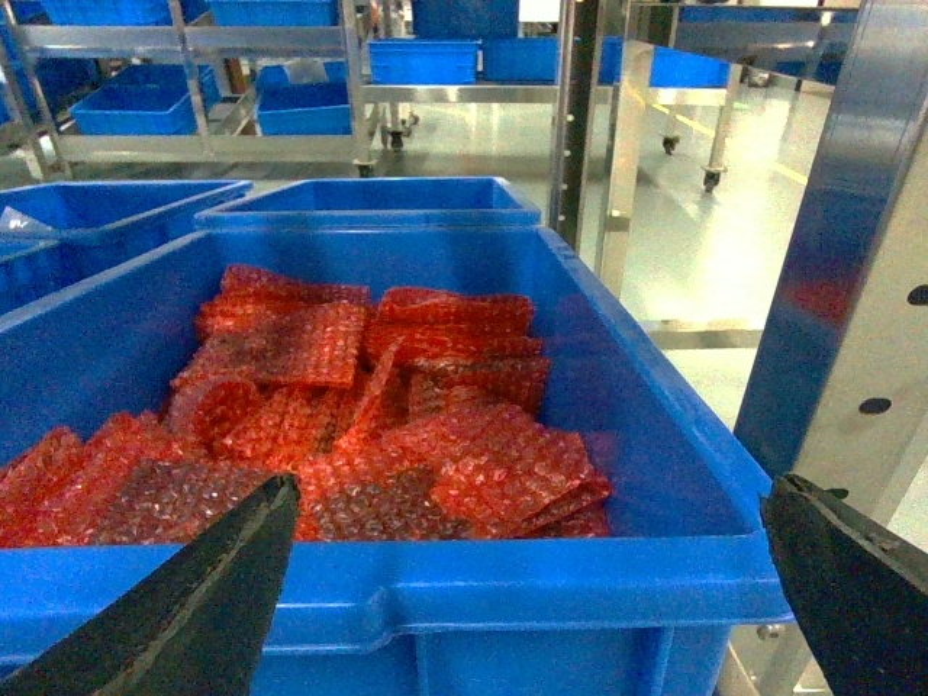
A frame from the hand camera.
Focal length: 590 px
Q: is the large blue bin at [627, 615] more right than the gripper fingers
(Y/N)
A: Y
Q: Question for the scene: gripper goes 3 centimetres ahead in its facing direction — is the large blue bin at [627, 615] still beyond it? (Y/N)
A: N
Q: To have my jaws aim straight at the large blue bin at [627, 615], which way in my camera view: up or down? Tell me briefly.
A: Down, in the image.
